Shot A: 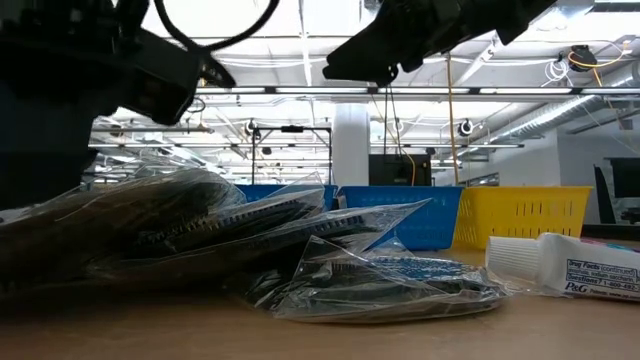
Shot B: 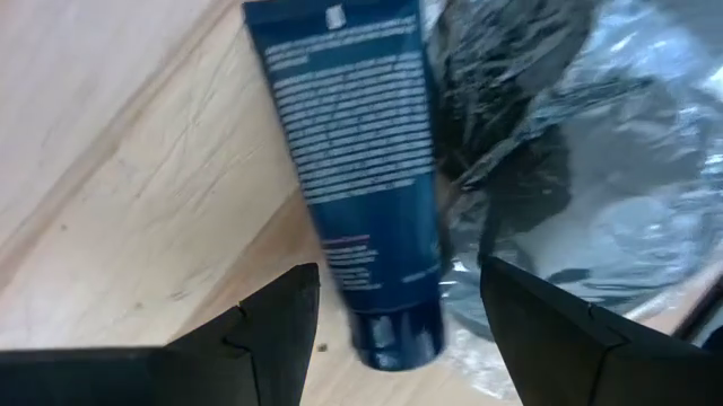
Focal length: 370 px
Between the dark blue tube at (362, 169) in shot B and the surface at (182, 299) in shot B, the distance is 2.7 inches.
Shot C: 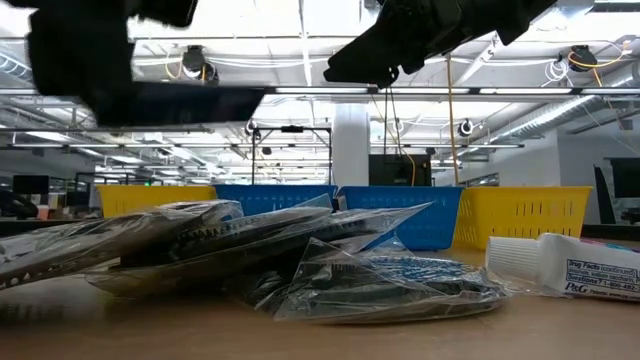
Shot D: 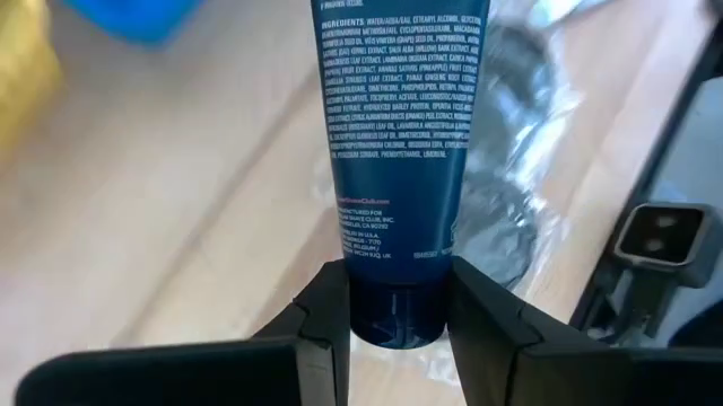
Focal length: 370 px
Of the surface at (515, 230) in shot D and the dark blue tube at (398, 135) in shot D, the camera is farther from the surface at (515, 230) in shot D.
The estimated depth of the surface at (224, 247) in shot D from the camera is 7.1 inches.
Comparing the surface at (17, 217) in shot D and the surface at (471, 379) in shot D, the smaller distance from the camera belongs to the surface at (471, 379) in shot D.
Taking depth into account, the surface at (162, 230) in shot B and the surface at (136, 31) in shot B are 2.1 inches apart.
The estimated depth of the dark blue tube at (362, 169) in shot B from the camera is 3.6 inches.
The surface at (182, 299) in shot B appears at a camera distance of 4.3 inches.
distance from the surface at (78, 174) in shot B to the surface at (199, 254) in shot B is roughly 1.4 inches
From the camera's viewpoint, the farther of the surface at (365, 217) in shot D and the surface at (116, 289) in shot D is the surface at (116, 289) in shot D.
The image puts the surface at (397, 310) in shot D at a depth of 3.6 inches.
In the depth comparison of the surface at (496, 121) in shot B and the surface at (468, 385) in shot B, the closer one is the surface at (496, 121) in shot B.
